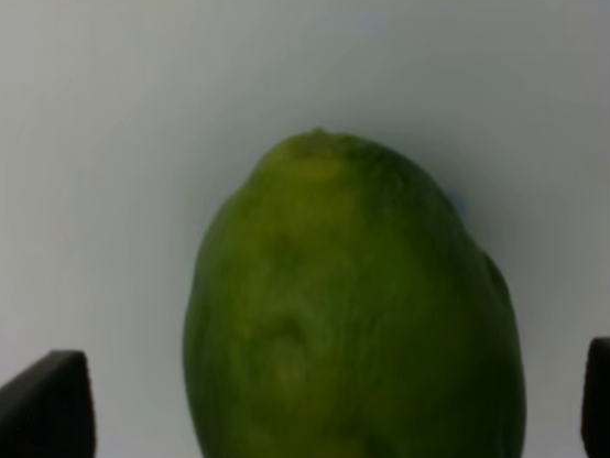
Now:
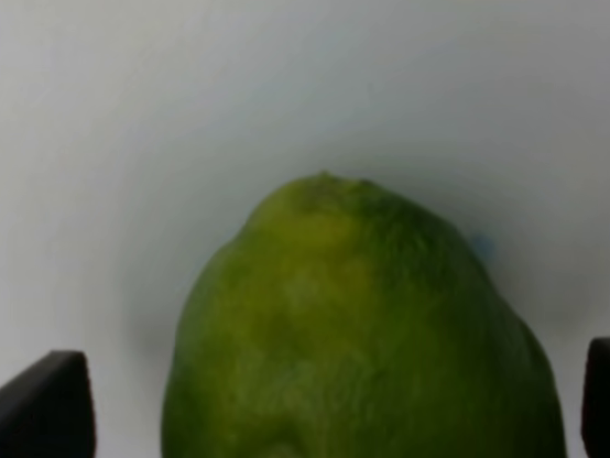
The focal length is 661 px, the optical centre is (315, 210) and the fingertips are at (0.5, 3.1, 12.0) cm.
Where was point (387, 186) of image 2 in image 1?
[370, 138]
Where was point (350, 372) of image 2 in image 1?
[340, 275]
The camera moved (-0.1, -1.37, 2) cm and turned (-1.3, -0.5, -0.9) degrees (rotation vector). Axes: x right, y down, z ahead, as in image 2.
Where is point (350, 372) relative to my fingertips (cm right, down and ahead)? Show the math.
Same point in image 1: (340, 275)
Lens distortion: small
With the camera's turn undone = (340, 275) rotated by (1.3, 0.5, 0.9) degrees = (345, 260)
Parallax in y = 260 - 372 = -112 px
Pixels from centre = 260 - 210 = 50 px
Depth = (focal length * move down - pixels from centre * move ahead) / parallax = (661 * (-1.37) - 50 * 2) / (-112) = (-905.57 - 100) / (-112) = -1005.57 / (-112) = 9.0 cm
Right of the camera = (x - centre x) * depth / focal length = (350 - 315) * 9.0 / 661 = 0.5 cm
Down from the camera = (y - centre y) * depth / focal length = (372 - 210) * 9.0 / 661 = 2.2 cm
From the fingertips = (right, down, depth) - fingertips = (0.5, 2.2, 9.0) - (0.5, 3.1, 12.0) = (0.0, -0.9, -3.0) cm
Between the fingers? no
